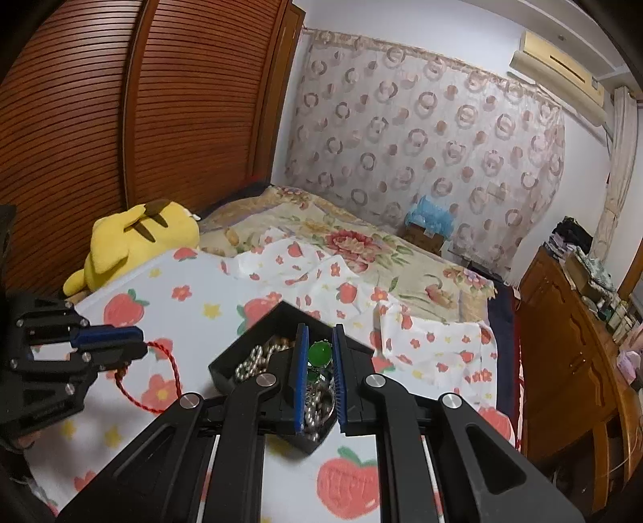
Compute the depth of point (502, 119) in camera coordinates. Reply in plain English.
Looking through the camera, point (502, 119) is about 1.189 metres away.

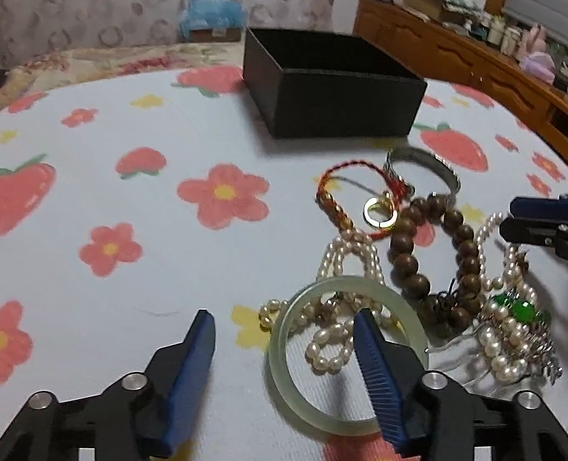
Compute the depth of point (462, 317) in camera coordinates. Reply in plain English.
Looking through the camera, point (462, 317) is about 0.146 metres away.

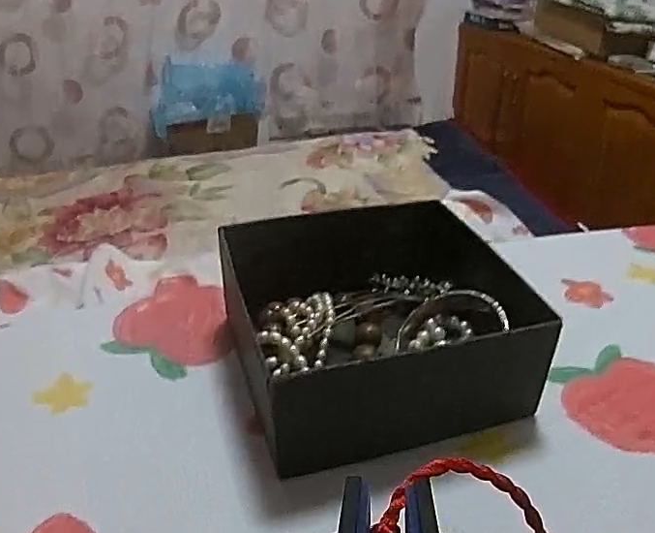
Compute the depth of point (230, 119) in camera coordinates. Reply in plain English.
Looking through the camera, point (230, 119) is about 1.897 metres away.

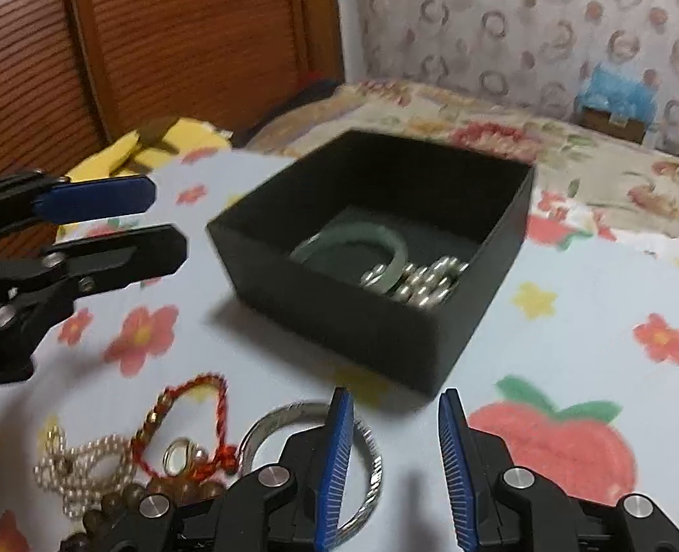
Compute the depth of point (469, 210) in camera coordinates. Reply in plain English.
Looking through the camera, point (469, 210) is about 0.232 metres away.

